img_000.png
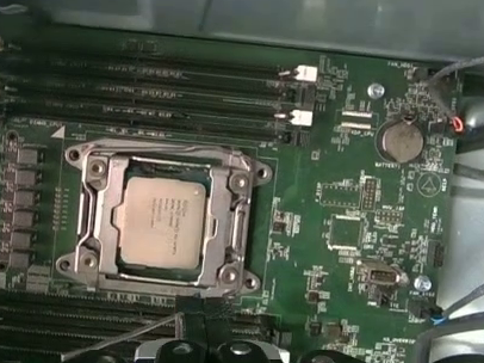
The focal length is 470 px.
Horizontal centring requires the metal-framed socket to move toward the right.
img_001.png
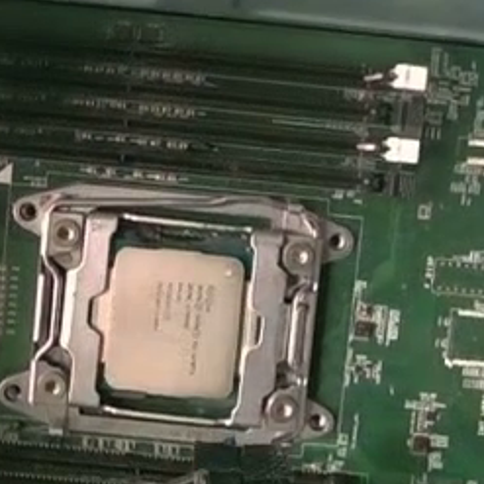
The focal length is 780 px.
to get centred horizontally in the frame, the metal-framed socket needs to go right.
